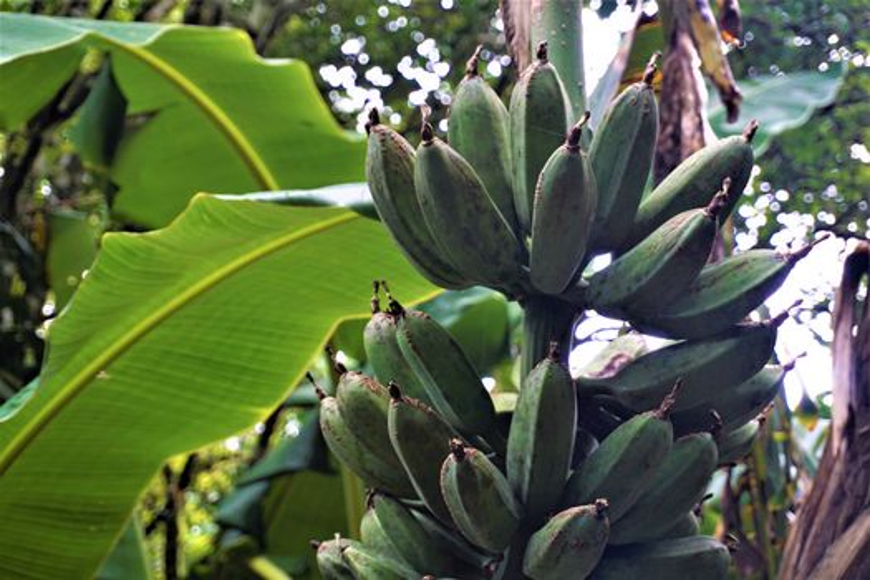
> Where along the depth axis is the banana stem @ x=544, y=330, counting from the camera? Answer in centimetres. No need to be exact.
108
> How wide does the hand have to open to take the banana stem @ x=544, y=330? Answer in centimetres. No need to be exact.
3
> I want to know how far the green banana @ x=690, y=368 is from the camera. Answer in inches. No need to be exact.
41
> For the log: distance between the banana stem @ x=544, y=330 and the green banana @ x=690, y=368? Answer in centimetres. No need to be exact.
10
